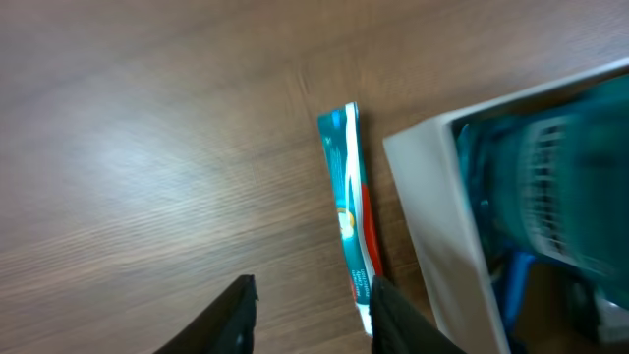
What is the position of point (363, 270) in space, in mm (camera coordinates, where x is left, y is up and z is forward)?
(-30, -58, 201)

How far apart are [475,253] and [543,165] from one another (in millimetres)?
44

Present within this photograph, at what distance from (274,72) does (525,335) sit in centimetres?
24.6

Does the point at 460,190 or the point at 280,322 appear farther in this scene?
the point at 280,322

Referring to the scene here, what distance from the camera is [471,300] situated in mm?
132

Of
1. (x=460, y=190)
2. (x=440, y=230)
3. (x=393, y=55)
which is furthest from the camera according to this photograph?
(x=393, y=55)

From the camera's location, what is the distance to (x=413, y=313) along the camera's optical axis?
68 millimetres

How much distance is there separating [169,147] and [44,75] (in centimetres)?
10.2

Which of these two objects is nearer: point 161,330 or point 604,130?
point 604,130

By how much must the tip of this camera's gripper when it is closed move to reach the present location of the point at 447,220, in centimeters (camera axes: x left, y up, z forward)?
(-5.5, 1.6, 3.6)

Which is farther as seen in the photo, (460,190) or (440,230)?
(440,230)

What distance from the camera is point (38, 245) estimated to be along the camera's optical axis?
0.22 m

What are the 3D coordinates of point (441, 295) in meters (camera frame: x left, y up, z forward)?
(-0.072, -0.067, 0.180)

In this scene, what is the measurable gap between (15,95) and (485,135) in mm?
305

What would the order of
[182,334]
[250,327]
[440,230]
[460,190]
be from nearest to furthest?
[182,334]
[250,327]
[460,190]
[440,230]

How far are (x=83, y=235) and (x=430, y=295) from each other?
0.24m

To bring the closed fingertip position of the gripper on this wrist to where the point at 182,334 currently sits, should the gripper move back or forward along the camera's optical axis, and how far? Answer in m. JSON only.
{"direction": "back", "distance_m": 0.034}

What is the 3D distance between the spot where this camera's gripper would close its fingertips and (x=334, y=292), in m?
0.13

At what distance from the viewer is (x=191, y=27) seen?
216 mm

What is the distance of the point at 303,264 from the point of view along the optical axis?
0.22m

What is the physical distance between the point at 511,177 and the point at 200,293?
0.20 metres

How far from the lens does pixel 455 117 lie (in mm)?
113

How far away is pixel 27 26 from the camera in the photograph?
8.62 inches

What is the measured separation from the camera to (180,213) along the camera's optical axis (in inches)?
8.64

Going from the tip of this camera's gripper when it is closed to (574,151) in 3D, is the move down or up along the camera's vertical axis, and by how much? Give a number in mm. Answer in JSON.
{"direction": "up", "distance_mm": 43}

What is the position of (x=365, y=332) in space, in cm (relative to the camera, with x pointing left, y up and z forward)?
(-3.4, -10.6, 21.8)

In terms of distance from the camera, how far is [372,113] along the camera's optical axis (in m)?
0.21
